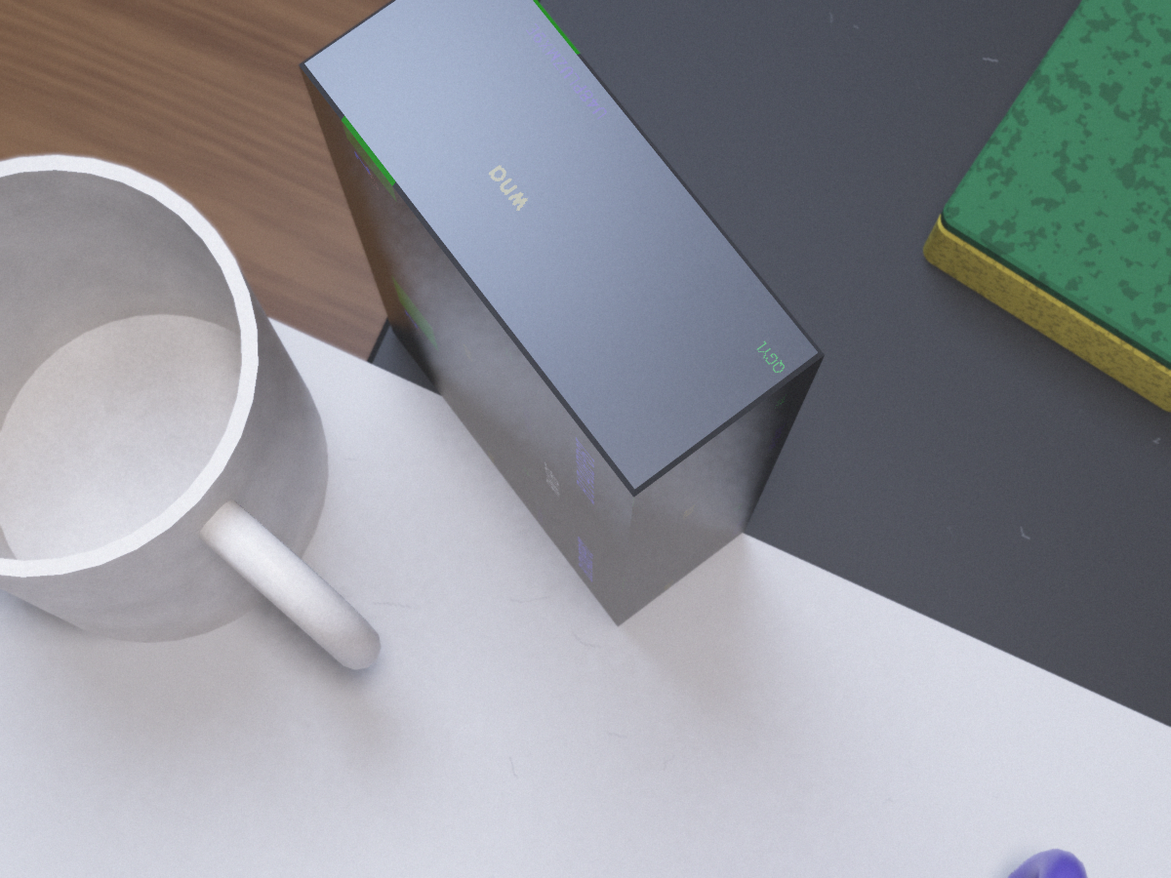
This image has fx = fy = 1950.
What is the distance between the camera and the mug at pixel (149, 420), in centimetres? 46.4
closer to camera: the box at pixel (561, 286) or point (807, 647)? box at pixel (561, 286)
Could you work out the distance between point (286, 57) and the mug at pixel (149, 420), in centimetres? 75.1
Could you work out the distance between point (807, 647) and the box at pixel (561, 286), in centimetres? 17.5
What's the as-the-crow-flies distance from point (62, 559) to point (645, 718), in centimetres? 15.1
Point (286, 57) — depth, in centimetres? 117.7
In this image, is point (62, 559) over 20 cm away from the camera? yes
